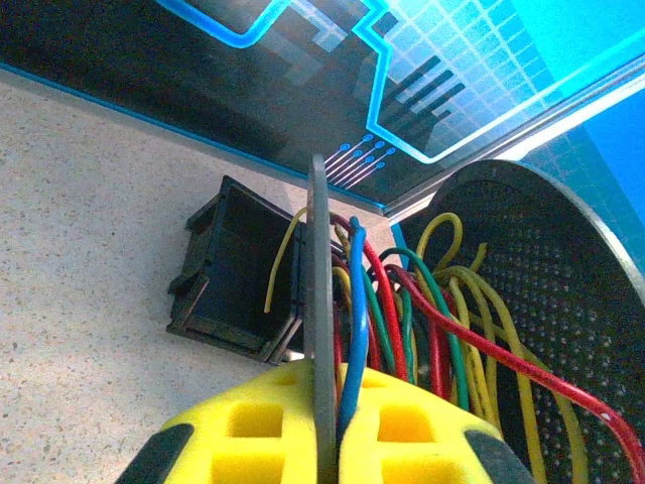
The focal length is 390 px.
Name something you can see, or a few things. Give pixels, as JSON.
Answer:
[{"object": "blue cable", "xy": [355, 323]}]

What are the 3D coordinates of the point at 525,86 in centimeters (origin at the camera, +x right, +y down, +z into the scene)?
(34.3, -26.2, 65.6)

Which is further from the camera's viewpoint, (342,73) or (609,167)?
(609,167)

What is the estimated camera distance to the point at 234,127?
59.0 centimetres

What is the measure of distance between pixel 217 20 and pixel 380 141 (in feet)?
1.181

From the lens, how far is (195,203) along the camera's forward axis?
50.8 cm

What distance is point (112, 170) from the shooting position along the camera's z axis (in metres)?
0.442

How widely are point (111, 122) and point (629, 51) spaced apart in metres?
0.788

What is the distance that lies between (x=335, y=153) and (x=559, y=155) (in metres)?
0.426

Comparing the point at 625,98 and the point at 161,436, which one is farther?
the point at 625,98

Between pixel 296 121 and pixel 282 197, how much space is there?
122 mm

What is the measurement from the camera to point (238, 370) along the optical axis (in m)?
0.449

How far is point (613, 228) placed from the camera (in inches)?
26.14

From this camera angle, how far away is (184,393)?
39.4 centimetres

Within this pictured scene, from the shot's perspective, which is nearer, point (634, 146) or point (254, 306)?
point (254, 306)

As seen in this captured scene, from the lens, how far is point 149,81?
1.579 ft

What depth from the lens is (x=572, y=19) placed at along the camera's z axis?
547mm

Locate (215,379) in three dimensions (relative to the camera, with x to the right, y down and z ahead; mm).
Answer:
(-116, 150, 424)
